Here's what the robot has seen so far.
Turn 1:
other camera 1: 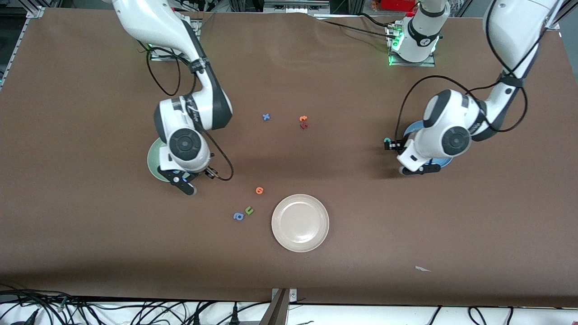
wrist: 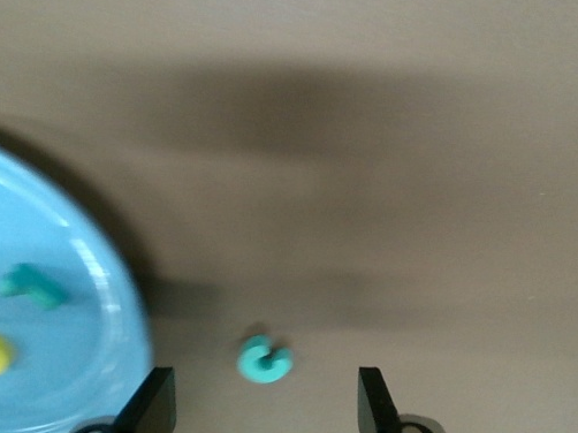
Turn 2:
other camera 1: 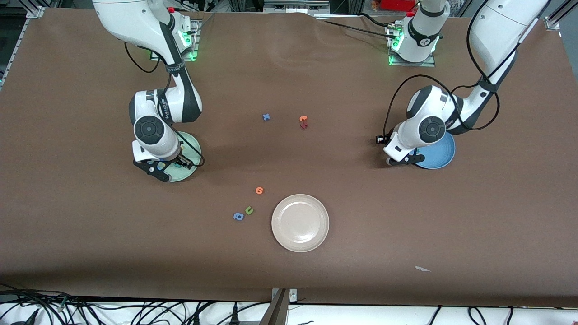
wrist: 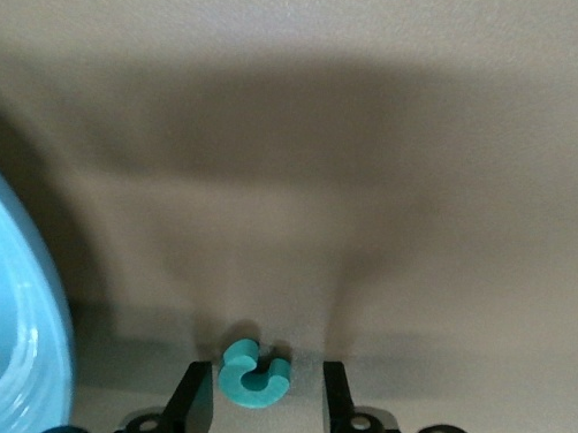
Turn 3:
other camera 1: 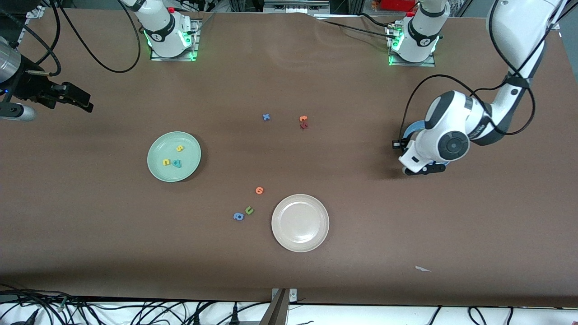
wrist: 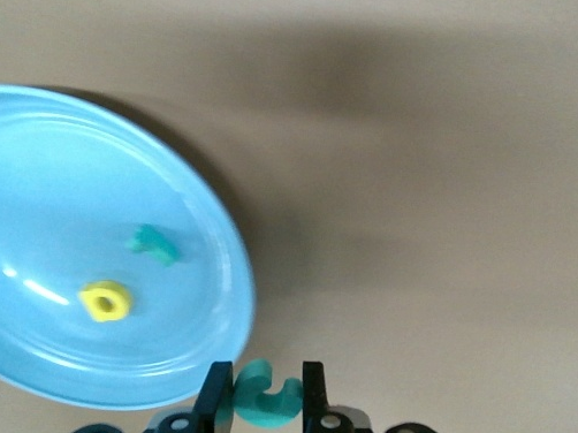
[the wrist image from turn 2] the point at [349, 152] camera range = 0.13 m
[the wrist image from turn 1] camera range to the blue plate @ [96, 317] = 0.21 m
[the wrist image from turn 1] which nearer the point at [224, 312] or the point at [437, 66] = the point at [437, 66]
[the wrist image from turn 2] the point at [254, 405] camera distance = 0.16 m
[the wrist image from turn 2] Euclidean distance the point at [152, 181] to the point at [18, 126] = 0.04 m
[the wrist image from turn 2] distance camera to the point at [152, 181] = 0.13 m
